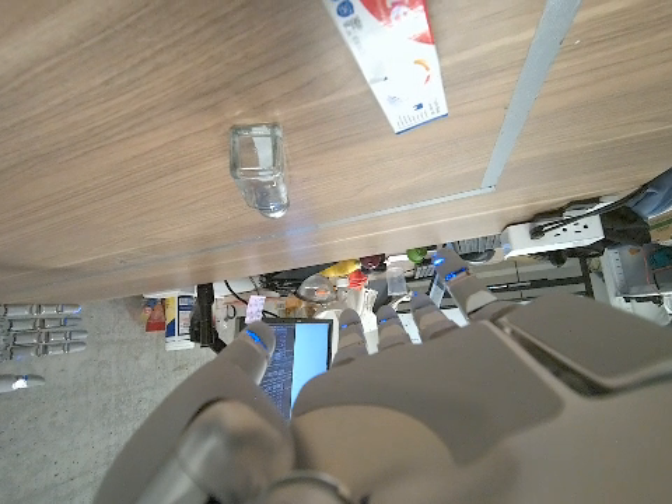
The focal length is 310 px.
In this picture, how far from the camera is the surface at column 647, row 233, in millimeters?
1333 mm
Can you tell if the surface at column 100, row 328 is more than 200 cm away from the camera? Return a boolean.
false
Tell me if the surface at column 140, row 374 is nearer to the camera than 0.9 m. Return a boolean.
false
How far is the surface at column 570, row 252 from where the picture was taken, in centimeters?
139 cm
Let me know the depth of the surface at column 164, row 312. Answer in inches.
47 in
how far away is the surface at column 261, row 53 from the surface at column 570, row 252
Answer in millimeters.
1615 mm
